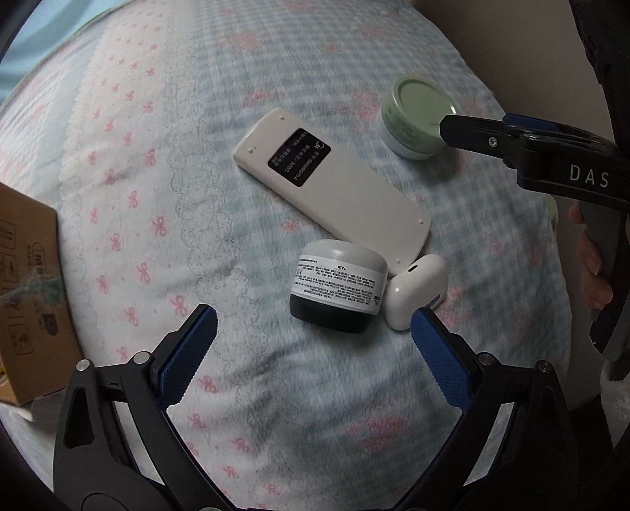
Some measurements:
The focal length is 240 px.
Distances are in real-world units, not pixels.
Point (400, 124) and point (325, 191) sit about 0.081m from each other.
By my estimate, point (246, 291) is 0.143m from the camera.
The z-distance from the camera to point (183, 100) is 0.154m.
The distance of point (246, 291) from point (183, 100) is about 0.163m.
